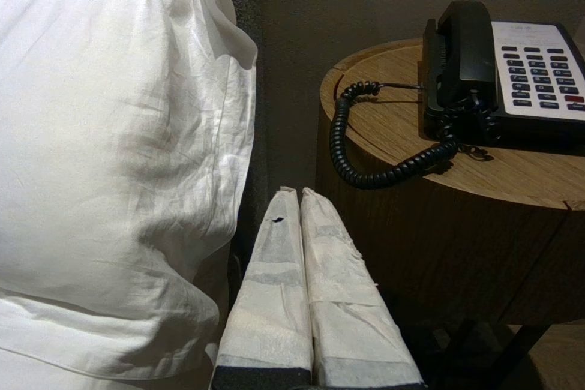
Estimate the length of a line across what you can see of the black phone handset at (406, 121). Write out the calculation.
True span ≈ 19.1 cm
Endpoints: (340, 176), (493, 51)
Span in pixels = √((493 − 340)² + (176 − 51)²) = 198 px
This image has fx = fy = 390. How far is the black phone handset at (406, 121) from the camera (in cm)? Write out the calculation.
Distance from the camera = focal length × true span ÷ span in pixels = 390 × 19.1 ÷ 198 = 37.6 cm
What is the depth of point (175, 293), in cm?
29.4
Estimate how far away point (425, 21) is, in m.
0.646
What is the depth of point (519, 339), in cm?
65.6
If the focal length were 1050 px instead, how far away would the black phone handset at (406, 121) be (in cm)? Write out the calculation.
Distance from the camera = focal length × true span ÷ span in pixels = 1050 × 19.1 ÷ 198 = 101.3 cm
